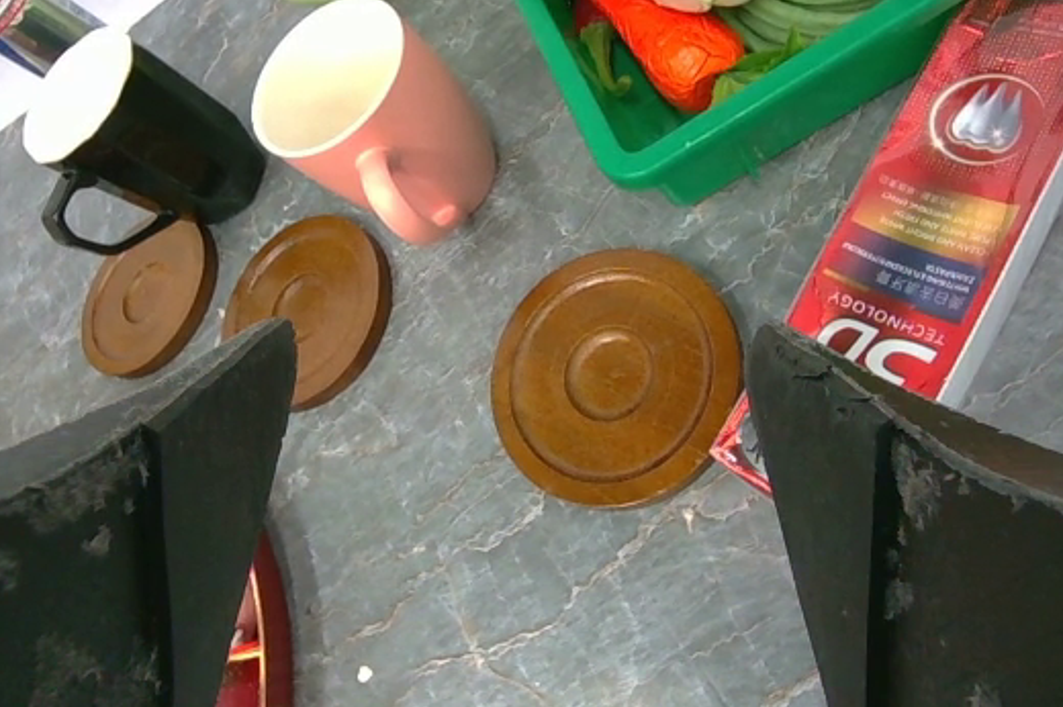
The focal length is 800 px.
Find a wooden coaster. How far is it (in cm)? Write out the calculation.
Position in the image: (616, 376)
Edges: (561, 498), (668, 257)
Size in pixels = sqrt((668 - 561)^2 + (498 - 257)^2) = 264 px
Real size: about 10.8 cm
Distance from the camera = focal length * real size / size in pixels = 800 * 10.8 / 264 = 32.7 cm
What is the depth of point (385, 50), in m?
0.361
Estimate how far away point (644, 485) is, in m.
0.307
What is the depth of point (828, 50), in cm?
28.4
